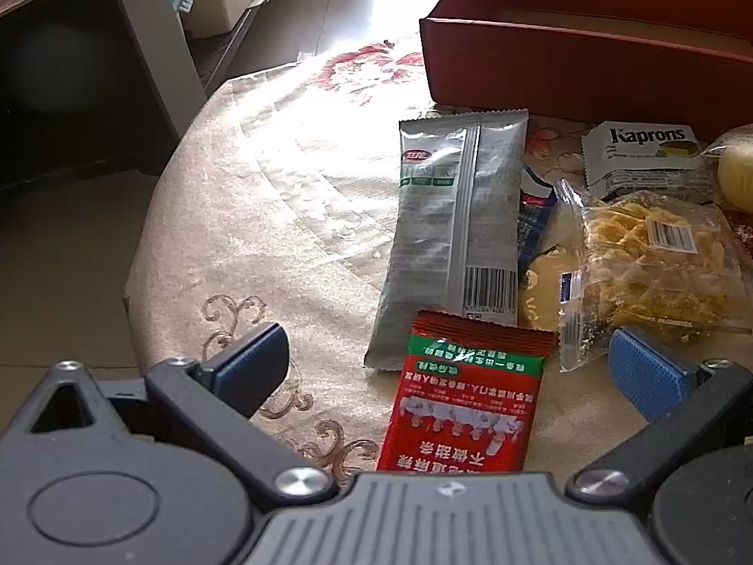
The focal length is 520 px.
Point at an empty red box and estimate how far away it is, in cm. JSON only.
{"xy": [625, 70], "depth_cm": 29.4}
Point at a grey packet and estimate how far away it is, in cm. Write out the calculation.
Location: (454, 227)
Opposite edges: (395, 237), (517, 245)
Apparent size = √((517 - 395)² + (245 - 237)²) = 122 px
Actual size ≈ 5.7 cm
Distance from the camera = focal length · actual size / apparent size = 520 · 5.7 / 122 = 24.3 cm
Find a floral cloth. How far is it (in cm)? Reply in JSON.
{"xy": [281, 173], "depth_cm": 32.3}
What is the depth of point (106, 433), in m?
0.06
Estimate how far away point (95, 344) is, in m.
0.50
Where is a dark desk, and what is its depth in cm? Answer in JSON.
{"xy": [45, 33], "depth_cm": 43.0}
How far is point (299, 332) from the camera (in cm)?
24.1
